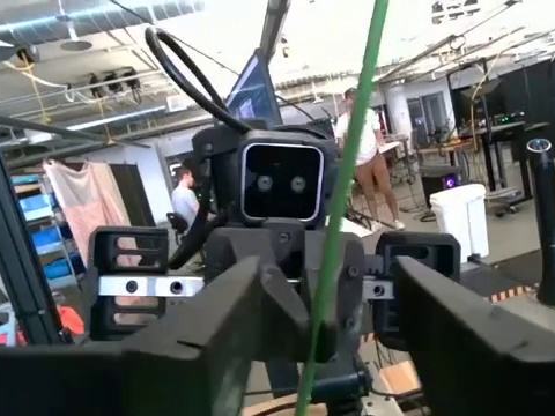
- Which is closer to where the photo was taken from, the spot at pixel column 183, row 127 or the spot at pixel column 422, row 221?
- The spot at pixel column 422, row 221.
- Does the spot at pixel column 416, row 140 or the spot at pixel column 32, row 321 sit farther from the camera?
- The spot at pixel column 416, row 140.
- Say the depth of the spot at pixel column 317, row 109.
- 17 ft.
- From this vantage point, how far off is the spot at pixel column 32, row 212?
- 15 ft.
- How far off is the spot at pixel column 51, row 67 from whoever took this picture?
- 14 ft.
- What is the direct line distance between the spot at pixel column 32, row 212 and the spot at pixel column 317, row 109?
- 13 ft.
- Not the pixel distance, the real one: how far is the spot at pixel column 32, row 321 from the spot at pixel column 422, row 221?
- 14 ft.
